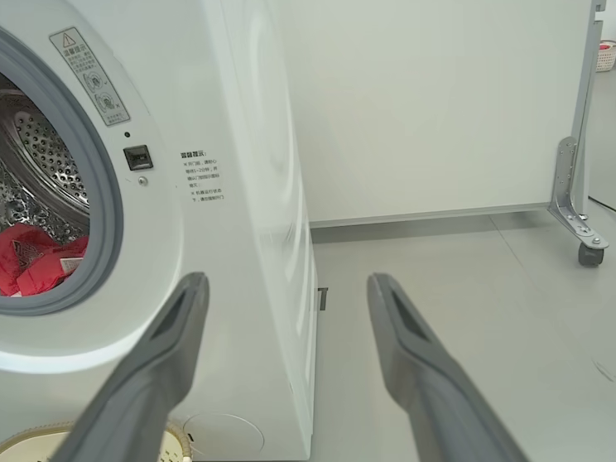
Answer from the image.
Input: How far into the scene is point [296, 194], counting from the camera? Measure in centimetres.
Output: 60.2
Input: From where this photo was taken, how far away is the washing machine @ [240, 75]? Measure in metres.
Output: 0.322
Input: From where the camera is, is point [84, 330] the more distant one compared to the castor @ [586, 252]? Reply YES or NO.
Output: NO
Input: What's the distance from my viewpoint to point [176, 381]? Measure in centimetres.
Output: 7.5
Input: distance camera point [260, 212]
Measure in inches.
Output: 13.8
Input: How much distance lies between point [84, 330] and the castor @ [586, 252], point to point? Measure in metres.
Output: 0.855
